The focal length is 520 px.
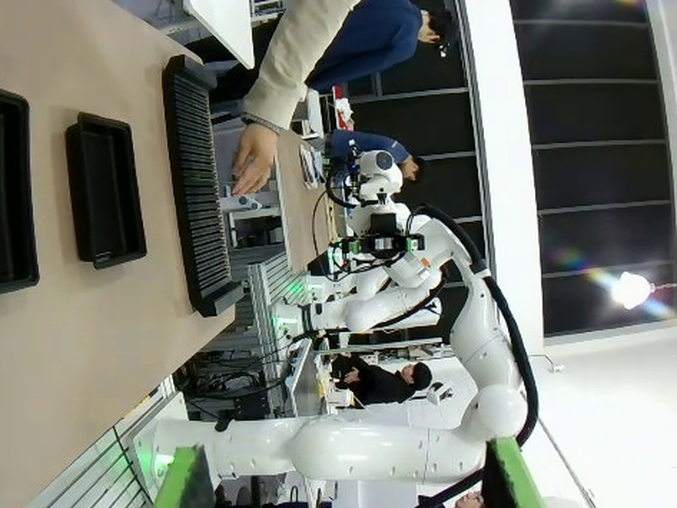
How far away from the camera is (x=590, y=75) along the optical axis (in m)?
4.813

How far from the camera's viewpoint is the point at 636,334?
16.186ft

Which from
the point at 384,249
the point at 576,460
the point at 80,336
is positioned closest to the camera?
the point at 80,336

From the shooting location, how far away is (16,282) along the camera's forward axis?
417 mm

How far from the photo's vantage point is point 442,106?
5244 millimetres

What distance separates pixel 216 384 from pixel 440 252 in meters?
1.644

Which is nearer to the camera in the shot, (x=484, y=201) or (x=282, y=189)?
(x=282, y=189)

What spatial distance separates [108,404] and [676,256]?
19.444 ft

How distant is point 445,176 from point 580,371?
2.432 metres

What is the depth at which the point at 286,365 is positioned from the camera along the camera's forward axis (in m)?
2.075

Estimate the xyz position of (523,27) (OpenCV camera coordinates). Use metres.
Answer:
(1.905, -2.393, 4.835)

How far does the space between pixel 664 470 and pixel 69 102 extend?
3766 millimetres

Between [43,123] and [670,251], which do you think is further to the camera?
[670,251]

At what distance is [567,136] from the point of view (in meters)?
4.942

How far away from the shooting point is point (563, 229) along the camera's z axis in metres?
5.083

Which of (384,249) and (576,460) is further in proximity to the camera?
(576,460)

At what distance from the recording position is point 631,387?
396.6 centimetres

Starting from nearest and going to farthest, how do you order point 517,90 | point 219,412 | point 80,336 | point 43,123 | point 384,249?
point 43,123 < point 80,336 < point 384,249 < point 219,412 < point 517,90

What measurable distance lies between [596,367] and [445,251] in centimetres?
425.2

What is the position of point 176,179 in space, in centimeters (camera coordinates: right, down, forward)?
(-28.8, -13.5, 88.8)

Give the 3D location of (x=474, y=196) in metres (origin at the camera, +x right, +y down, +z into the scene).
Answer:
(1.440, -0.619, 5.355)

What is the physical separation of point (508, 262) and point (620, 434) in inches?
88.29

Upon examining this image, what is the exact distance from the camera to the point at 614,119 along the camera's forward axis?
4836 mm
